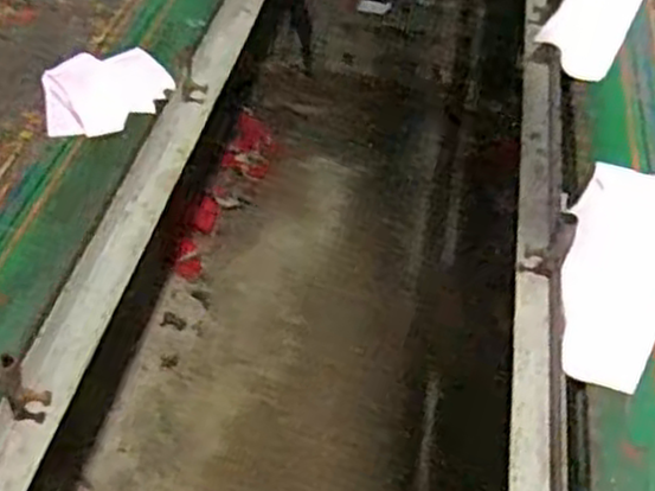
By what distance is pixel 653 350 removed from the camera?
0.806 metres

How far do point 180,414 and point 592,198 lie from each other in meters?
1.131

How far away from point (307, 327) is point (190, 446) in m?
0.467

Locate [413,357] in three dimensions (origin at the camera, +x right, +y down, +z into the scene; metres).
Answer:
(0.198, 0.258, 2.065)

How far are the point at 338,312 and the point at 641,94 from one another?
1166 millimetres

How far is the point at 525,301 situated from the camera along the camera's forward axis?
0.861 metres

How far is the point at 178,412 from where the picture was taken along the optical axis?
72.36 inches

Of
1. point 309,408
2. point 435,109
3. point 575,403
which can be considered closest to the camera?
point 575,403

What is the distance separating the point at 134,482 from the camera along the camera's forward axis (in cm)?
169.8

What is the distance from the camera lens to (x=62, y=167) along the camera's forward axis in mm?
987

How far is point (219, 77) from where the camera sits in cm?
116.3

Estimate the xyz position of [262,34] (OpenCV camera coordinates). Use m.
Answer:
(-0.208, -0.669, 2.806)

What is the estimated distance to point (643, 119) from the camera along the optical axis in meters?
1.082

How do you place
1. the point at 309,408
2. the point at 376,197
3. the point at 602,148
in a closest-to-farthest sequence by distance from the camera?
1. the point at 602,148
2. the point at 309,408
3. the point at 376,197

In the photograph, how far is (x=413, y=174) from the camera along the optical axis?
2.544 m

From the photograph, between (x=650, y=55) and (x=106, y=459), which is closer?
(x=650, y=55)

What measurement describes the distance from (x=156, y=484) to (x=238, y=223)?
81.5cm

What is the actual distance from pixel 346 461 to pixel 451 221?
81.8 centimetres

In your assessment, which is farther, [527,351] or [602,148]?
[602,148]

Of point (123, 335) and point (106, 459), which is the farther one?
point (123, 335)

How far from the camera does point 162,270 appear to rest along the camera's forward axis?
215.0cm

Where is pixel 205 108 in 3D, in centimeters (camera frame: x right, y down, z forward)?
(-15.6, -17.4, 112.0)

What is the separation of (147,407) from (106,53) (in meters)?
0.881
